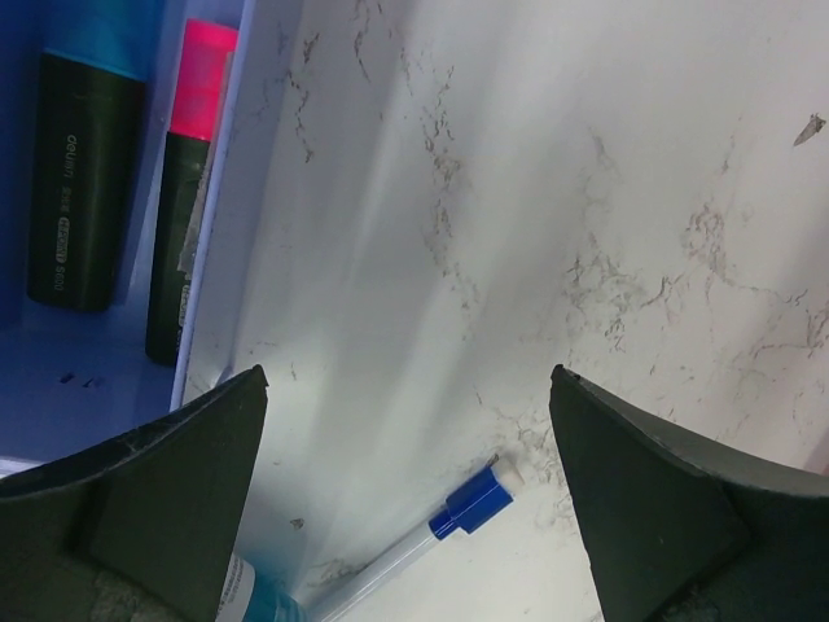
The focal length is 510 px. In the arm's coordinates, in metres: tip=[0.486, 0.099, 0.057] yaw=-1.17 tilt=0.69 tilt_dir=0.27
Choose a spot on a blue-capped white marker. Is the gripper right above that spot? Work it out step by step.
Blue-capped white marker: at (494, 486)
Spot straight below the gripper: (394, 348)
Error right in the picture ≈ 0.036 m
Error up in the picture ≈ -0.053 m
Picture right, in the arm's axes = (cos(yaw), sin(yaw)) = (cos(-1.17), sin(-1.17)) = (0.390, -0.921)
Picture up, in the arm's axes = (-sin(yaw), cos(yaw)) = (0.921, 0.390)
Move = error right × picture right + error up × picture up = 0.036 × (0.390, -0.921) + (-0.053) × (0.921, 0.390) = (-0.035, -0.054) m
Target = tip + move = (0.486, 0.099) + (-0.035, -0.054) = (0.451, 0.045) m
Length of the move = √((-0.035)² + (-0.054)²) = 0.064 m
Lined up (within 0.02 m)? 0.064 ≥ 0.02, so no
